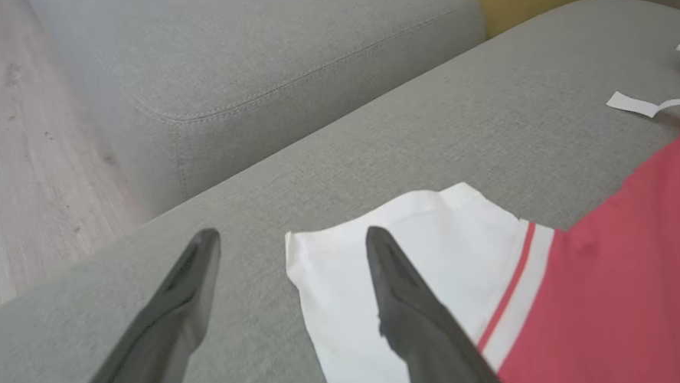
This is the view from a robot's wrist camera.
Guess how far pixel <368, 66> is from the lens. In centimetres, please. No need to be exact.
About 48 cm.

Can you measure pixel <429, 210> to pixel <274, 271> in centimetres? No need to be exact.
About 10 cm.

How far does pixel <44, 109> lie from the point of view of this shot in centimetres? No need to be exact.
About 88 cm.

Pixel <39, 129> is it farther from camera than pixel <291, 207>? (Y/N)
Y.

